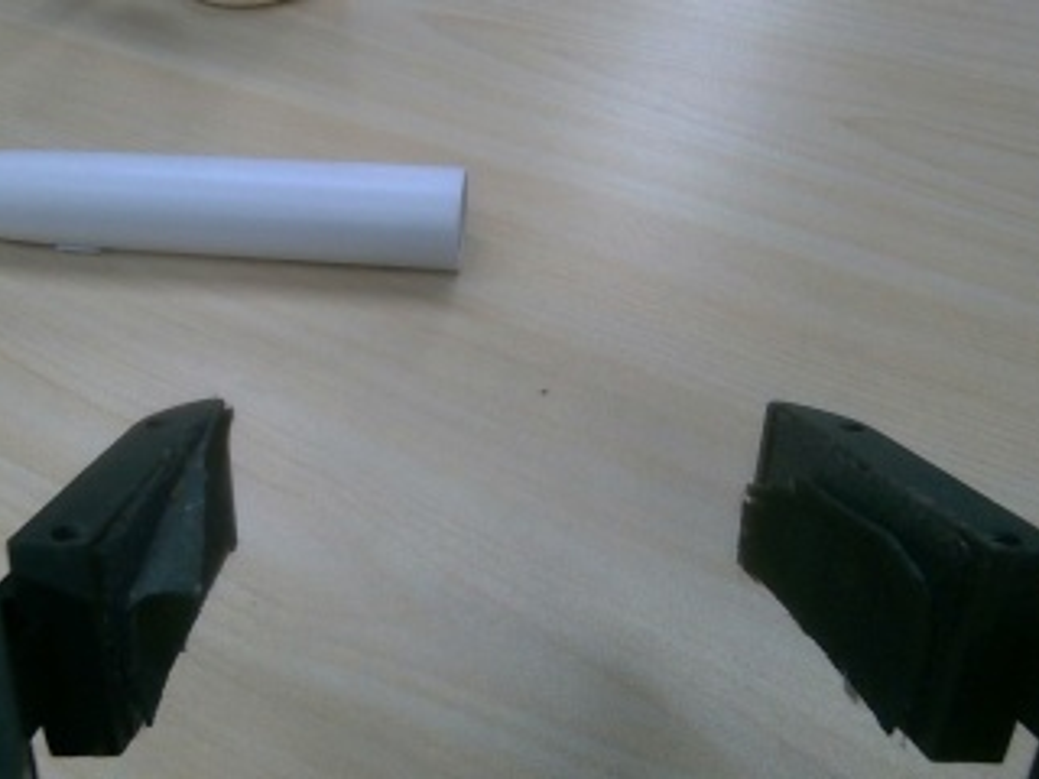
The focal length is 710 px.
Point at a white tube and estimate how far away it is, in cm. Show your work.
Location: (274, 209)
Opposite edges: (99, 248), (103, 154)
Size in pixels = sqrt((103 - 99)^2 + (248 - 154)^2) = 94 px
Real size: about 2.4 cm
Depth = focal length * real size / size in pixels = 710 * 2.4 / 94 = 18.1 cm
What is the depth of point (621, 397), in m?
0.164
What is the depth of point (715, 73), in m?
0.230
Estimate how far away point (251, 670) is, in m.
0.135
